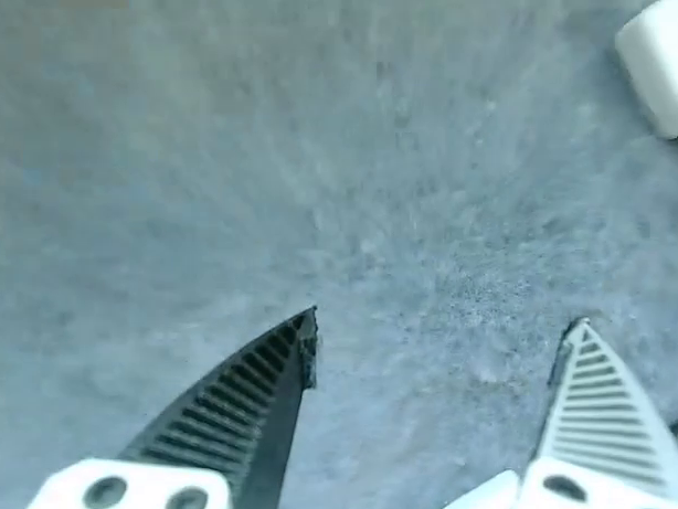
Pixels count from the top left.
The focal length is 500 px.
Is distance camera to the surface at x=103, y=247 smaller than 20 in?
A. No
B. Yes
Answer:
B
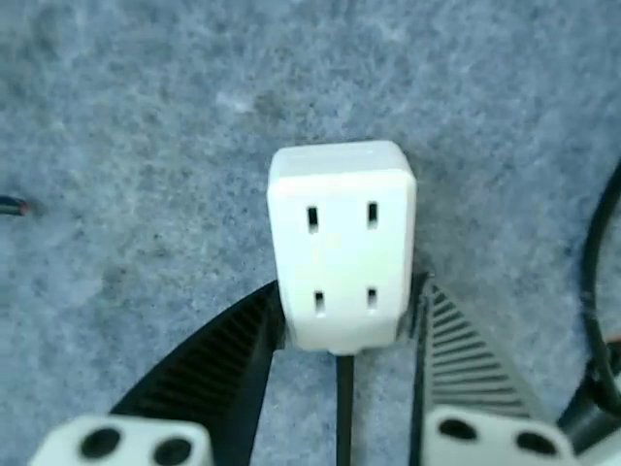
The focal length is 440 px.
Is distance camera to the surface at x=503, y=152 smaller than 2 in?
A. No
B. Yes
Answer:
A
